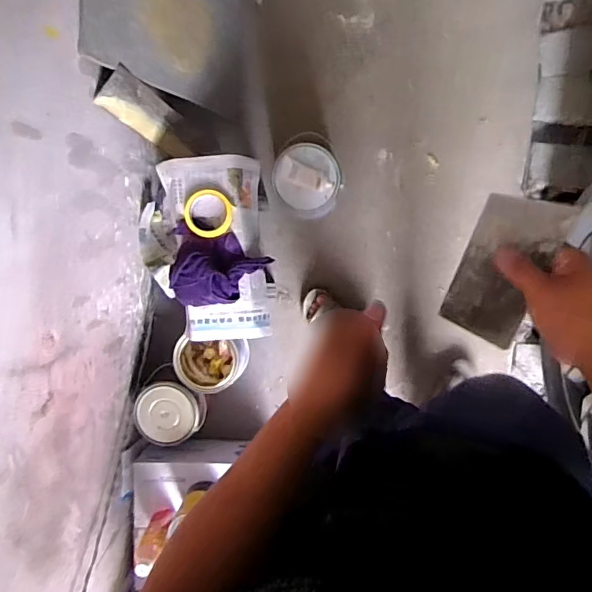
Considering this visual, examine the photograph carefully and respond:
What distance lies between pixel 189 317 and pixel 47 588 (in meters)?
0.546

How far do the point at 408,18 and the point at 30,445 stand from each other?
1.224 m

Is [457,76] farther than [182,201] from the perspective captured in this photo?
Yes

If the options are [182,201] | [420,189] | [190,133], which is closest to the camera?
[182,201]

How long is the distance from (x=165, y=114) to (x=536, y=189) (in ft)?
3.043

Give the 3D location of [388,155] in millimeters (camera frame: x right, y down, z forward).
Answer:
(236, -359, 1284)

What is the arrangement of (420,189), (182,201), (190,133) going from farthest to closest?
1. (420,189)
2. (190,133)
3. (182,201)

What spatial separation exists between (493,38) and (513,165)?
308 millimetres

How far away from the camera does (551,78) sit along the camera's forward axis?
1254 millimetres

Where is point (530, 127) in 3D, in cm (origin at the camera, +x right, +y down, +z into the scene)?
(58.5, -42.1, 125.4)

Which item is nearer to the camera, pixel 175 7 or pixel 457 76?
pixel 175 7

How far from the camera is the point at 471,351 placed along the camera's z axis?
130.0 cm

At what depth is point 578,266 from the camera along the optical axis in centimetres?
40.3

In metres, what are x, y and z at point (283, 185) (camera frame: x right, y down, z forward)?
(-0.027, -0.241, 1.099)

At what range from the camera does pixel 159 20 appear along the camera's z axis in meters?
1.041

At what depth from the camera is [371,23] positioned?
1226 mm

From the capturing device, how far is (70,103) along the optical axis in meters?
0.881

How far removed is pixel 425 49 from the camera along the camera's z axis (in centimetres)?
122.7

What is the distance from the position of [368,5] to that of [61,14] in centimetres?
73.3

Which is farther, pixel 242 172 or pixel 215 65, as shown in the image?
pixel 215 65

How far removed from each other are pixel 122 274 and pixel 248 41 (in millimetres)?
648

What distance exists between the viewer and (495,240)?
1.473 feet

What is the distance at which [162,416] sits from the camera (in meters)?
1.200
